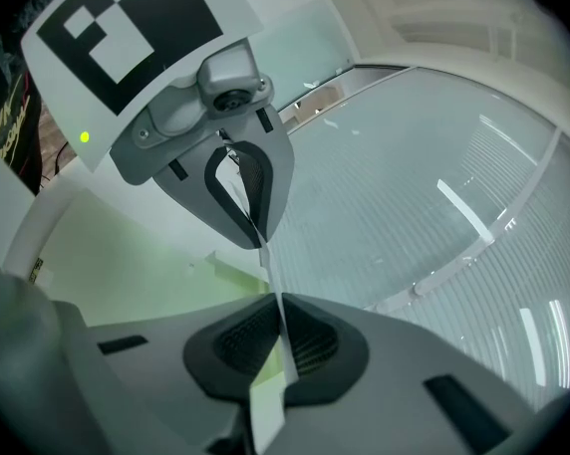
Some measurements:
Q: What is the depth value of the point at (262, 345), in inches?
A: 2.6 inches
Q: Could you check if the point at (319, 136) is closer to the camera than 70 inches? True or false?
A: true
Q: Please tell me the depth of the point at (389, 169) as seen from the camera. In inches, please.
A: 17.2 inches
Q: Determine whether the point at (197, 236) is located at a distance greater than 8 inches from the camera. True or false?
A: true
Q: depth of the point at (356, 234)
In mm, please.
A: 413 millimetres
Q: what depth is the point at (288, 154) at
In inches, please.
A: 4.5 inches
